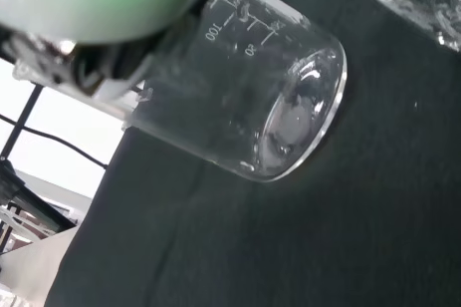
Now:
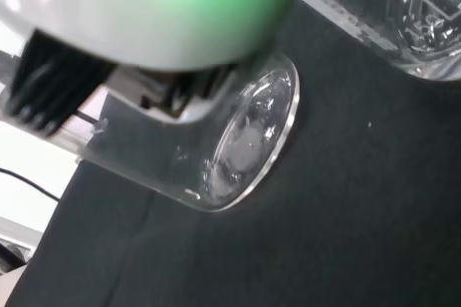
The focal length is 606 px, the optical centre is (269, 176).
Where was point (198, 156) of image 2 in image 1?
[247, 129]
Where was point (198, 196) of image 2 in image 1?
[252, 168]
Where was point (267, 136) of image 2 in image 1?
[315, 111]
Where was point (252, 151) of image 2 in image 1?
[299, 125]
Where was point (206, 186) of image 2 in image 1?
[257, 158]
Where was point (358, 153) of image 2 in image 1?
[405, 130]
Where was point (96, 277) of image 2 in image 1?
[150, 239]
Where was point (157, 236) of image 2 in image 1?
[210, 202]
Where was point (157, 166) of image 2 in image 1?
[215, 140]
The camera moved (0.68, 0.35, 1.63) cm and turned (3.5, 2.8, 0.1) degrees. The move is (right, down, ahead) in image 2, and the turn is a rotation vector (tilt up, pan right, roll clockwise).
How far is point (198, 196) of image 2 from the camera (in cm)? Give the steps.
In image 1: (252, 168)
Lens distortion: small
Corrected for the turn = (252, 168) rotated by (-3.5, -2.8, -0.1) degrees = (222, 205)
Shift in x = 222 - 198 = 24 px
Pixels from centre = 222 - 269 = -47 px
Depth = (focal length * move right - pixels from centre * move ahead) / shift = (606 * 0.68 - (-47) * 1.63) / 24 = (412.08 - (-76.61)) / 24 = 488.69 / 24 = 20.4 cm
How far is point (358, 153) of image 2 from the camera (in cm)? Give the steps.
In image 1: (405, 130)
Lens distortion: small
Corrected for the turn = (405, 130) rotated by (-3.5, -2.8, -0.1) degrees = (374, 167)
Shift in x = 374 - 358 = 16 px
Pixels from centre = 374 - 269 = 105 px
Depth = (focal length * move right - pixels from centre * move ahead) / shift = (606 * 0.68 - 105 * 1.63) / 16 = (412.08 - 171.15) / 16 = 240.93 / 16 = 15.1 cm
